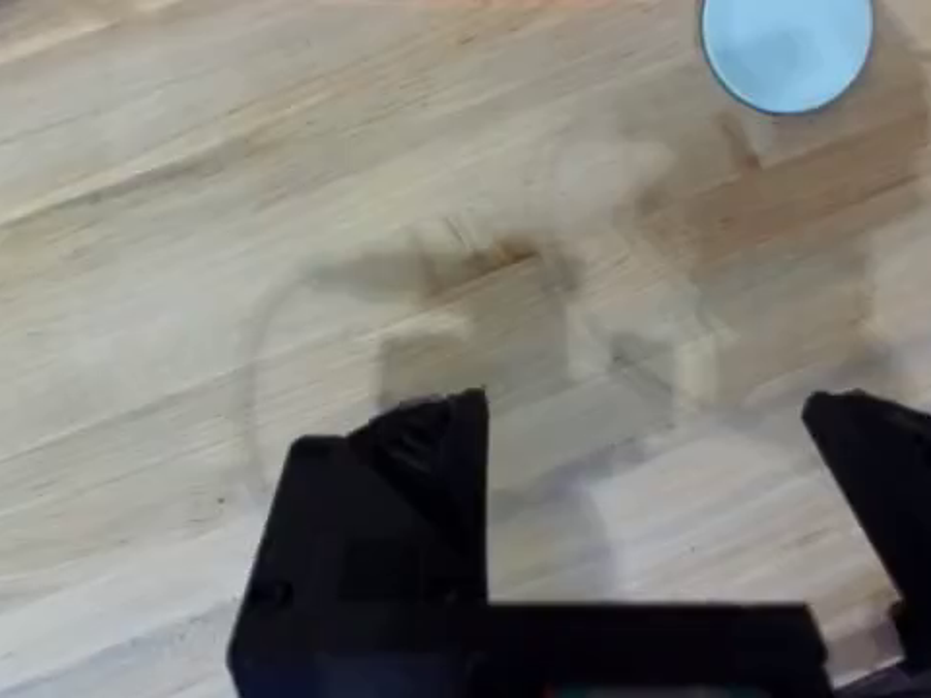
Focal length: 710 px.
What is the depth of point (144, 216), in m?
0.451
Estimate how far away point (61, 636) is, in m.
0.457
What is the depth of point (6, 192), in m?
0.444
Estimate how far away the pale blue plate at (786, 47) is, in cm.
48.6
